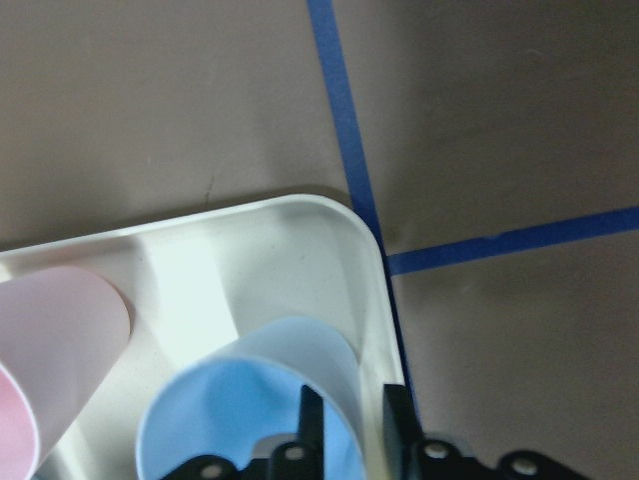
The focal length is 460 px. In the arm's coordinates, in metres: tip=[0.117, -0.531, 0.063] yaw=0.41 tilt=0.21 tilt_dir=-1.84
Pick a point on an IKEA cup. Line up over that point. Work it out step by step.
IKEA cup: pixel (239, 400)
Where the gripper would land: (357, 408)
Error right in the picture: about -0.053 m
Error up in the picture: about -0.021 m
Picture right, in the arm's axes = (cos(yaw), sin(yaw)) = (cos(0.41), sin(0.41)) = (0.917, 0.399)
Picture up, in the arm's axes = (-sin(yaw), cos(yaw)) = (-0.399, 0.917)
Move = error right * picture right + error up * picture up = -0.053 * (0.917, 0.399) + (-0.021) * (-0.399, 0.917) = (-0.040, -0.040) m
Target = tip + move = (0.117, -0.531) + (-0.040, -0.040) = (0.077, -0.571) m
Length of the move = sqrt((-0.040)^2 + (-0.040)^2) = 0.057 m
Lined up already (within 0.02 m)? 0.057 >= 0.02, so no
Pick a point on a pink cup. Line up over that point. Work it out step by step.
Pink cup: pixel (50, 349)
Where the gripper would land: (357, 408)
Error right in the picture: about -0.116 m
Error up in the picture: about 0.014 m
Picture right, in the arm's axes = (cos(yaw), sin(yaw)) = (cos(0.41), sin(0.41)) = (0.917, 0.399)
Picture up, in the arm's axes = (-sin(yaw), cos(yaw)) = (-0.399, 0.917)
Move = error right * picture right + error up * picture up = -0.116 * (0.917, 0.399) + 0.014 * (-0.399, 0.917) = (-0.112, -0.033) m
Target = tip + move = (0.117, -0.531) + (-0.112, -0.033) = (0.005, -0.564) m
Length of the move = sqrt((-0.112)^2 + (-0.033)^2) = 0.117 m
Lined up already (within 0.02 m)? 0.117 >= 0.02, so no
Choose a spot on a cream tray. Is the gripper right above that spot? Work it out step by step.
Cream tray: pixel (339, 230)
Where the gripper would land: (357, 408)
Error right in the picture: about -0.012 m
Error up in the picture: about 0.048 m
Picture right, in the arm's axes = (cos(yaw), sin(yaw)) = (cos(0.41), sin(0.41)) = (0.917, 0.399)
Picture up, in the arm's axes = (-sin(yaw), cos(yaw)) = (-0.399, 0.917)
Move = error right * picture right + error up * picture up = -0.012 * (0.917, 0.399) + 0.048 * (-0.399, 0.917) = (-0.030, 0.039) m
Target = tip + move = (0.117, -0.531) + (-0.030, 0.039) = (0.087, -0.492) m
Length of the move = sqrt((-0.030)^2 + 0.039^2) = 0.049 m
Lined up (within 0.02 m)? 0.049 >= 0.02, so no
